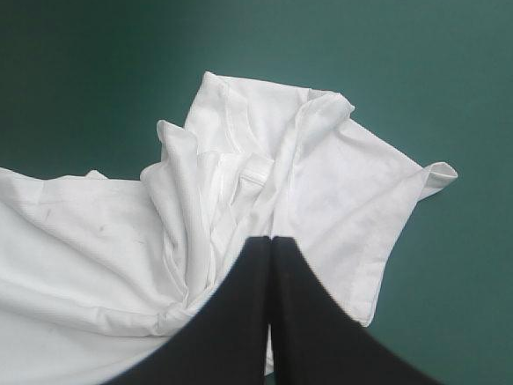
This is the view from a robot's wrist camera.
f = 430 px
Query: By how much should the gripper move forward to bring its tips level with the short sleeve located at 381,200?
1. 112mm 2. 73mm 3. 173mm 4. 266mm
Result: 4
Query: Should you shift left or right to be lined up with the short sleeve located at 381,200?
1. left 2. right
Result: 2
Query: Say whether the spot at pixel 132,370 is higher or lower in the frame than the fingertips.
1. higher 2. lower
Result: 2
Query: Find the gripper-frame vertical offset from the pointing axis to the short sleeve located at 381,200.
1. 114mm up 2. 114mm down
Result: 2
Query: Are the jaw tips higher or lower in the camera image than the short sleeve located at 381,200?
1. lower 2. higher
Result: 1
